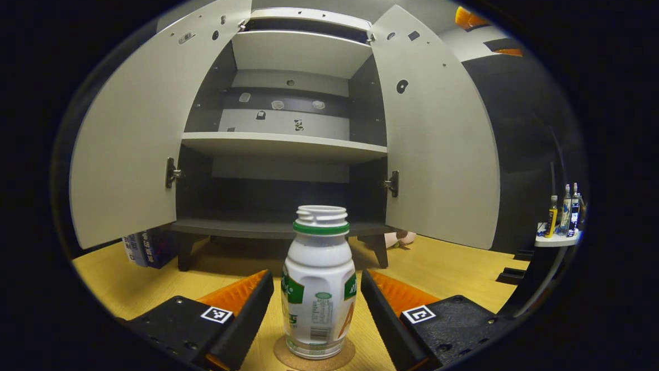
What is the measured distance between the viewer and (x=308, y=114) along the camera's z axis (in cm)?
61.3

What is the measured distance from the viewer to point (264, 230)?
330mm

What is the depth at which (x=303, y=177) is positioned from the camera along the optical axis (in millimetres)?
578

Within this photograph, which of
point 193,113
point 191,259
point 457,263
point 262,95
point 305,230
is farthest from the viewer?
point 262,95

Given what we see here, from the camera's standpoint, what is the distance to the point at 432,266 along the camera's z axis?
0.415m

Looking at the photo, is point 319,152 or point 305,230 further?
point 319,152

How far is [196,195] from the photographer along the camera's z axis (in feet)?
1.199

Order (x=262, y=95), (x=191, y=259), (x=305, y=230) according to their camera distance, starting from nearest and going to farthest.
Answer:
1. (x=305, y=230)
2. (x=191, y=259)
3. (x=262, y=95)

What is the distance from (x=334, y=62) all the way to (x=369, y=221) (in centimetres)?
65.1

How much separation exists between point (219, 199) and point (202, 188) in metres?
0.099

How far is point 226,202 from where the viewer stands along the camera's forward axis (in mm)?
508

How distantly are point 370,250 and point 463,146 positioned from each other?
467 millimetres

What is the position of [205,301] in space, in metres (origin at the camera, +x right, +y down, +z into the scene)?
(-0.076, 0.083, 0.067)

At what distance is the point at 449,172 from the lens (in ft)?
0.778

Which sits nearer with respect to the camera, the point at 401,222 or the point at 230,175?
the point at 401,222

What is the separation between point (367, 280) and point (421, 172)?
247 mm

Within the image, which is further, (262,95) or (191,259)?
(262,95)

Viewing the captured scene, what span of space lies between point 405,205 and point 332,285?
0.281m

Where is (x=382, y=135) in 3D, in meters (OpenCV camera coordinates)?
(0.142, -0.149, 0.442)

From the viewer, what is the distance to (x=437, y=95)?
239 millimetres

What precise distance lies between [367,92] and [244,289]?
2.068 ft

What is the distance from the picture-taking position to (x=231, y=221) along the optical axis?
36.3 centimetres

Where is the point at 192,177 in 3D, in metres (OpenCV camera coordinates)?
(-0.330, -0.024, 0.338)
